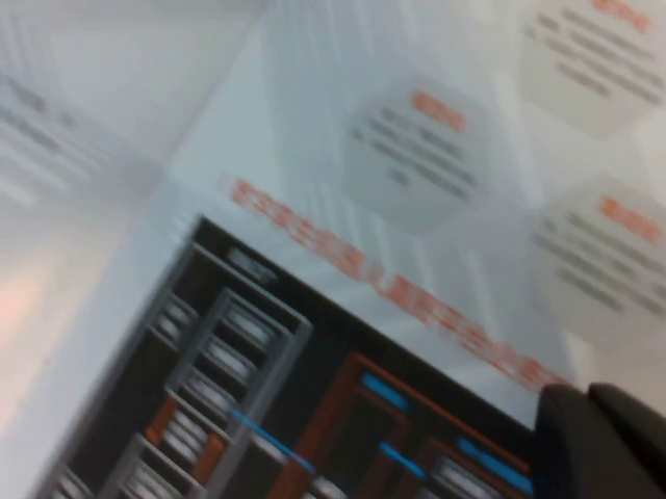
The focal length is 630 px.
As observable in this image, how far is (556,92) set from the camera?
5.92 inches

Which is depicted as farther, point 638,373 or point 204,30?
point 204,30

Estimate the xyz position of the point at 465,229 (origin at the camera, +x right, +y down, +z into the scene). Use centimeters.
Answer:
(3.2, -0.8, 14.9)

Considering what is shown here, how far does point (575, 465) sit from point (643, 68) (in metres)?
0.102

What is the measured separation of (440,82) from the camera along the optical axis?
0.156m

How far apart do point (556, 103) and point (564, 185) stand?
0.066 ft

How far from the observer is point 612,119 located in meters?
0.147

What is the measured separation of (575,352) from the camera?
0.141 m

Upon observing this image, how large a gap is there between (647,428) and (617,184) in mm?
66

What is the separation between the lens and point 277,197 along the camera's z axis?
6.31 inches

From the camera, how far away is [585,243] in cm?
14.4

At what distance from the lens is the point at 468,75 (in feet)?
0.508

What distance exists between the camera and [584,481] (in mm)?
83

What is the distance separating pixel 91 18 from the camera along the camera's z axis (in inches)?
7.18

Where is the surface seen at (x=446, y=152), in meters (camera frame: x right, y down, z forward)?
(0.028, -0.027, 0.153)

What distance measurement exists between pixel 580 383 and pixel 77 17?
0.166 metres

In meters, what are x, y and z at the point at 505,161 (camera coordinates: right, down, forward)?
(0.041, -0.024, 0.150)

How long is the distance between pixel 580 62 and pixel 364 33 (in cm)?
5.3
